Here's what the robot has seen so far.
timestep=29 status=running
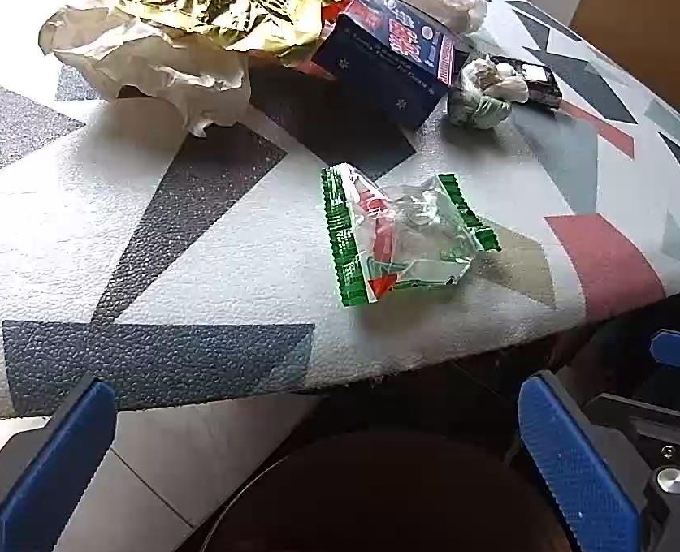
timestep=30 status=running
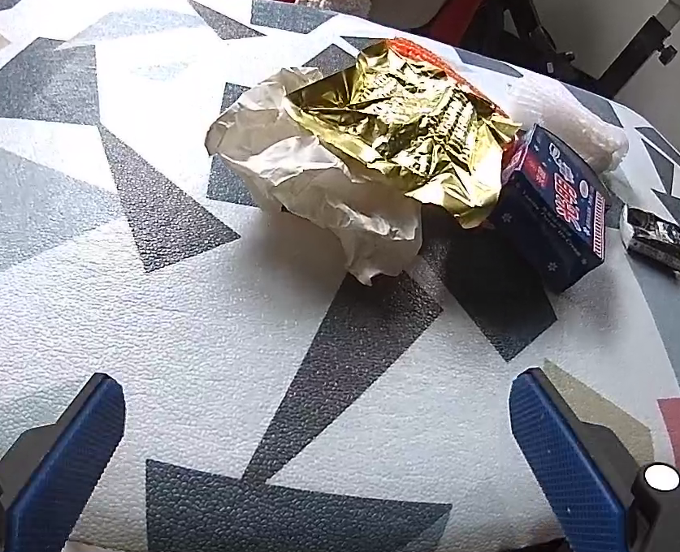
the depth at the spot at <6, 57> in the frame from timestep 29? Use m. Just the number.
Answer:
0.262
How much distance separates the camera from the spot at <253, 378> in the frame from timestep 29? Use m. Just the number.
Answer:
0.180
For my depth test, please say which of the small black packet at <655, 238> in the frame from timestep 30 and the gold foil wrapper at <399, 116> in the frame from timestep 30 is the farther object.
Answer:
small black packet
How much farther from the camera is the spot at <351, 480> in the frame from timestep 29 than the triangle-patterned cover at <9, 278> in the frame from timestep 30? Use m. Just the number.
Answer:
0.175
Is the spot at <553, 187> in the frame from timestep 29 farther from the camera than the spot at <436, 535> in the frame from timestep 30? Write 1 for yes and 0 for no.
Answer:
1
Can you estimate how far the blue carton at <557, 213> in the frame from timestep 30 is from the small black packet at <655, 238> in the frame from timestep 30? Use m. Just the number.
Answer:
0.161
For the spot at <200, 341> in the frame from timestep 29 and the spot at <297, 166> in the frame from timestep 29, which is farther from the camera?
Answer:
spot at <297, 166> in the frame from timestep 29
